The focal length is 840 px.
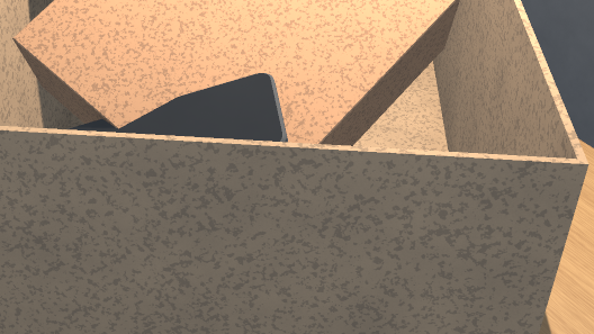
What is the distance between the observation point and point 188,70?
571 mm

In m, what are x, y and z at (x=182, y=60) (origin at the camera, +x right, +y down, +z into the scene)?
(-0.078, -0.073, 0.574)

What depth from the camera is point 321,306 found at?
1.607ft

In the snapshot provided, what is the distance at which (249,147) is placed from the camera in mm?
433

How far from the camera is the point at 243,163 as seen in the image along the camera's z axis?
43.8 centimetres

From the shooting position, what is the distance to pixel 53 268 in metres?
0.486

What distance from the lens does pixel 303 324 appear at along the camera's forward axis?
0.498 m

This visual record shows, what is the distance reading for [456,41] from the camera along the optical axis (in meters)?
0.850

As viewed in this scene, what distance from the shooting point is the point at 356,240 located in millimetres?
461

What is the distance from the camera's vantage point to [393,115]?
2.967 ft
